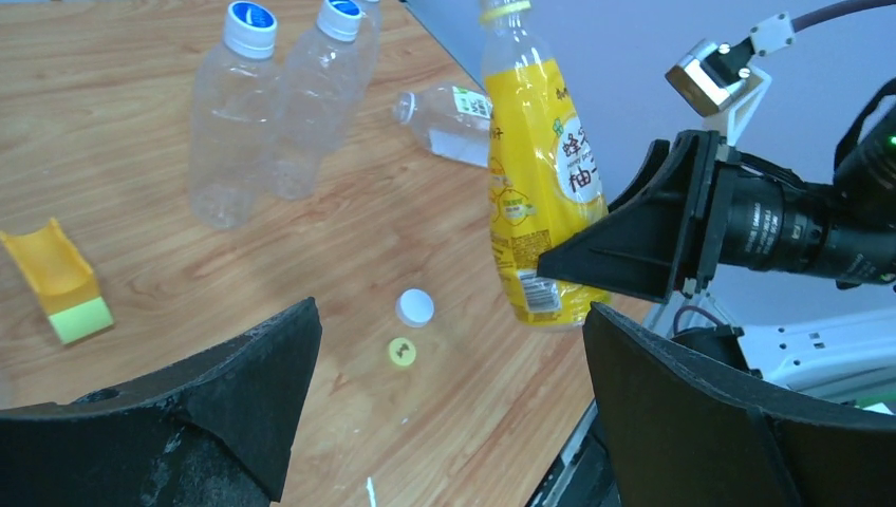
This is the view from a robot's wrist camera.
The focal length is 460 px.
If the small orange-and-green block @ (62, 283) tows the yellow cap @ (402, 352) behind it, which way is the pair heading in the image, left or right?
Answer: left
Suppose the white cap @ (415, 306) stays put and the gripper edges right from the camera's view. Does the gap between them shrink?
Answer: no
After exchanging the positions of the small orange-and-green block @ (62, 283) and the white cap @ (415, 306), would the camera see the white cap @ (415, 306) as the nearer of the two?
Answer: yes
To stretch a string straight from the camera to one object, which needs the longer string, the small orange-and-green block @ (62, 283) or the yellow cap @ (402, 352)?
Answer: the yellow cap
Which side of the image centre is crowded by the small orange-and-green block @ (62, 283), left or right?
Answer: left
